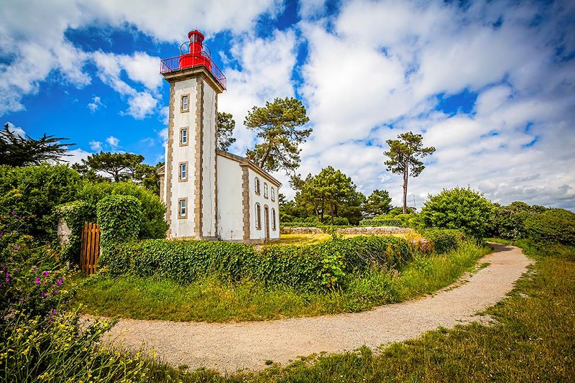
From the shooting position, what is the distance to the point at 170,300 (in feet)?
21.2

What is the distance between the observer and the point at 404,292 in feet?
22.6

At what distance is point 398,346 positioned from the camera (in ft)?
13.3

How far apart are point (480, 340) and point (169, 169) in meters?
18.8

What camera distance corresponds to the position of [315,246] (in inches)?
277

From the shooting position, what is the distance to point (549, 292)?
659cm

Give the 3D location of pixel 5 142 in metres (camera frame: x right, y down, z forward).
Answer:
(-13.46, -2.33, 12.84)

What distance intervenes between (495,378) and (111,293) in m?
7.97

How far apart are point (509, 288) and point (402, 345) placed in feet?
18.6

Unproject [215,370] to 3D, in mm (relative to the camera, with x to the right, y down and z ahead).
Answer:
(-954, 2365, 3555)

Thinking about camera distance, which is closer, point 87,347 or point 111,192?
point 87,347

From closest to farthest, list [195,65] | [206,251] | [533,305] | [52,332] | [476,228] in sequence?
[52,332], [533,305], [206,251], [476,228], [195,65]

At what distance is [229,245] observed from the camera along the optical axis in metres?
7.64

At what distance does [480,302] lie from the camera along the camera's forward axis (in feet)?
20.8

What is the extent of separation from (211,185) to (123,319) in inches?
559

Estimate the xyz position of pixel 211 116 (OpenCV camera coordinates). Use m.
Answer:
(-5.67, -5.65, 20.12)

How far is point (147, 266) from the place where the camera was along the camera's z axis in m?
7.95

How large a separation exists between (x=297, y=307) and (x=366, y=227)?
25.3 meters

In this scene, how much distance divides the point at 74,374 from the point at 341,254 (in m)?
5.52

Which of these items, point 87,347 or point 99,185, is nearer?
point 87,347

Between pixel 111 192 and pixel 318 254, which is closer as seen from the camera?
pixel 318 254

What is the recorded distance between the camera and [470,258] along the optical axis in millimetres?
12164

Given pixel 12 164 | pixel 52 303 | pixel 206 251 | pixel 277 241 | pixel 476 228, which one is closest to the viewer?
pixel 52 303
